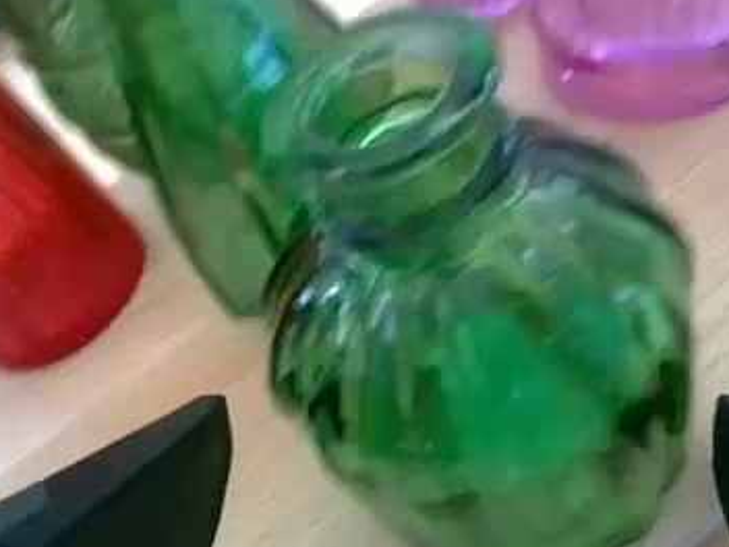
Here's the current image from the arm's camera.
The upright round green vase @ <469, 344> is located 0.027 m from the end effector's fingertips.
